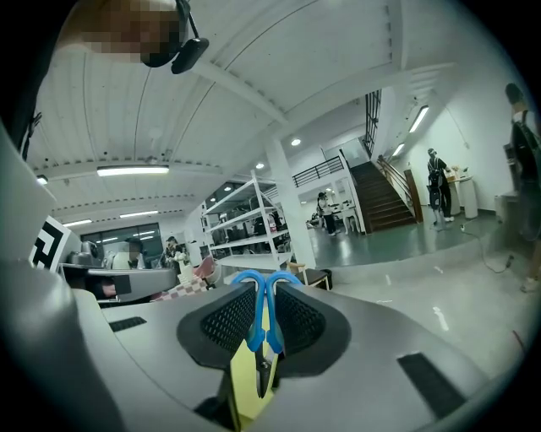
1. Compute the depth of the surface at (268, 222) in camera coordinates. (Unit: feet) Leave out the unit.
5.5
2. Compute the depth of the surface at (346, 109) in camera coordinates. (Unit: feet) Leave out the unit.
11.3
3. Compute the depth of the surface at (156, 228) in camera coordinates. (Unit: feet) Leave out the unit.
13.2
4. Compute the depth of the surface at (190, 125) in camera coordinates. (Unit: feet) Leave out the unit.
4.5
5. Compute the depth of the surface at (175, 290) in camera coordinates. (Unit: feet) Leave out the unit.
3.5
6. Compute the depth of the surface at (184, 259) in camera coordinates. (Unit: feet) Leave out the unit.
5.3
